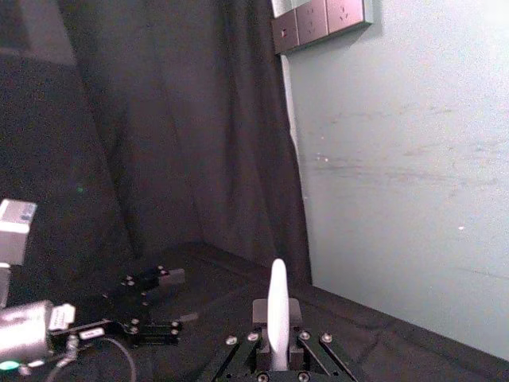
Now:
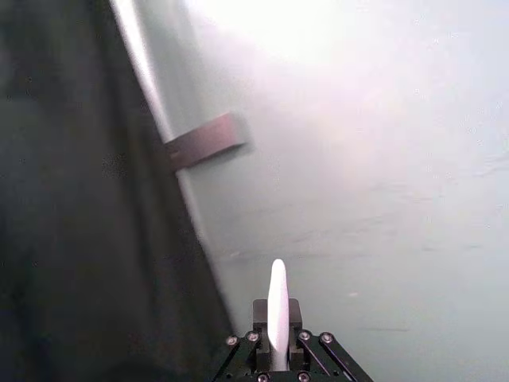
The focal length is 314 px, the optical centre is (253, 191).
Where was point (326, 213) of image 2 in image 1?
[459, 125]
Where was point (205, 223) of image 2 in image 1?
[299, 120]
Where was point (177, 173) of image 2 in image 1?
[281, 56]
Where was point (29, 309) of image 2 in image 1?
[123, 168]
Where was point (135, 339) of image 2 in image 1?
[211, 221]
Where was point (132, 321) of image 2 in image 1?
[210, 203]
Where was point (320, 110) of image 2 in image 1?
out of view
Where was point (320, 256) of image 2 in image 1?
[433, 177]
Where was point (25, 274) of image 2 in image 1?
[121, 133]
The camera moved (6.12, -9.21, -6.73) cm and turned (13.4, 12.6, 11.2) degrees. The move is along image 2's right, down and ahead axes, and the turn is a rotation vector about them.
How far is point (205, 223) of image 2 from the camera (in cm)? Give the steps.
Same point in image 1: (299, 120)
Lens distortion: small
Without the rotation = (299, 120) rotated by (-13.4, -12.6, -11.2) degrees = (222, 194)
Shift in y = 194 - 223 = -29 px
Pixels from centre = 194 - 191 = 3 px
Depth = (focal length × move down - pixels from centre × move ahead) / shift = (314 × (-9.21) - 3 × (-6.73)) / (-29) = (-2891.94 - (-20.19)) / (-29) = -2871.75 / (-29) = 99.0 cm
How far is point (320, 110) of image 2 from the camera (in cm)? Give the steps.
Same point in image 1: out of view, so can't triangulate
Depth ≈ 71.3 cm
